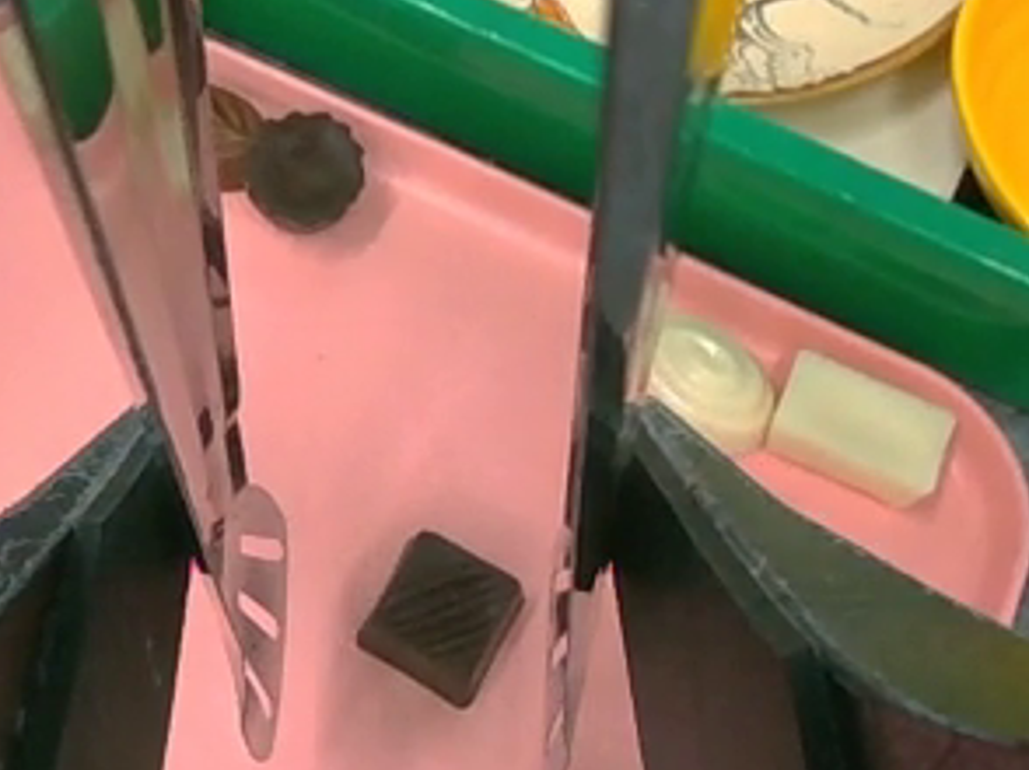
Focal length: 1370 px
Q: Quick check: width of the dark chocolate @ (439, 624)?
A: 0.025m
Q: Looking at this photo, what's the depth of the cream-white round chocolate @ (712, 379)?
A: 0.299m
